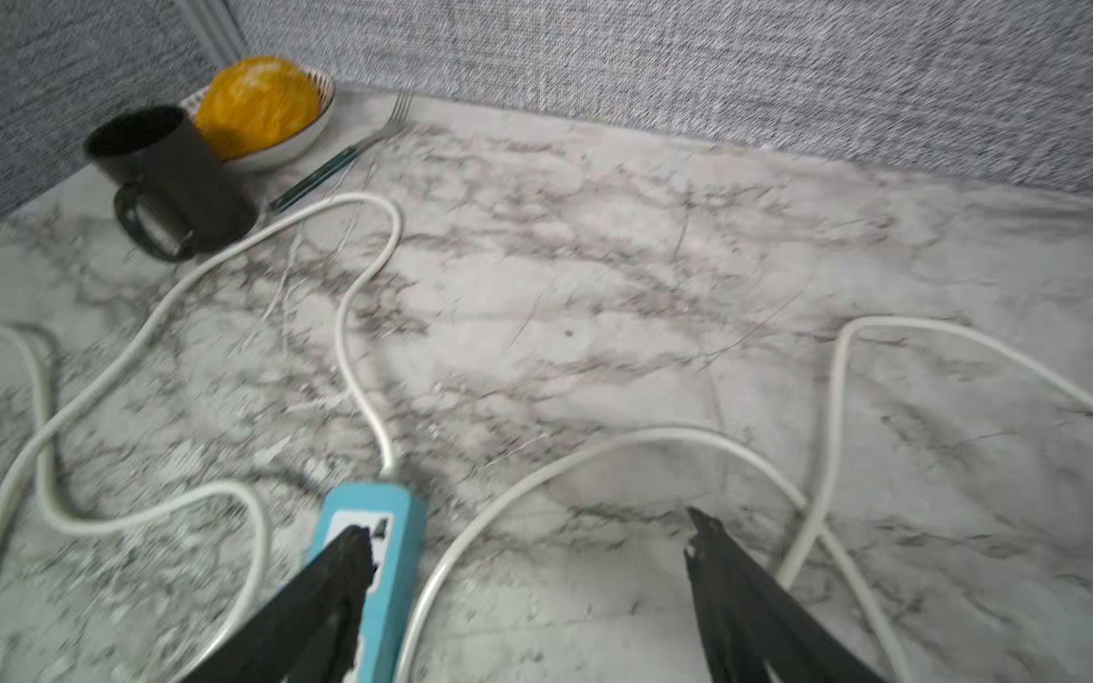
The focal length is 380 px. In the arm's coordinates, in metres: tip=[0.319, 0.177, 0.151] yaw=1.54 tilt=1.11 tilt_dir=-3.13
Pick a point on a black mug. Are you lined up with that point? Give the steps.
Black mug: at (150, 150)
Spot straight below the gripper: (562, 599)
Error right in the picture ≈ -0.333 m
Error up in the picture ≈ 0.282 m
Picture right, in the arm's axes = (cos(yaw), sin(yaw)) = (cos(1.54), sin(1.54)) = (0.031, 1.000)
Picture up, in the arm's axes = (-sin(yaw), cos(yaw)) = (-1.000, 0.031)
Move = error right × picture right + error up × picture up = -0.333 × (0.031, 1.000) + 0.282 × (-1.000, 0.031) = (-0.292, -0.324) m
New position = tip + move = (0.319, 0.177) + (-0.292, -0.324) = (0.027, -0.147) m
Length of the move = √((-0.292)² + (-0.324)²) = 0.436 m
Lined up (within 0.02 m)? 0.436 ≥ 0.02, so no
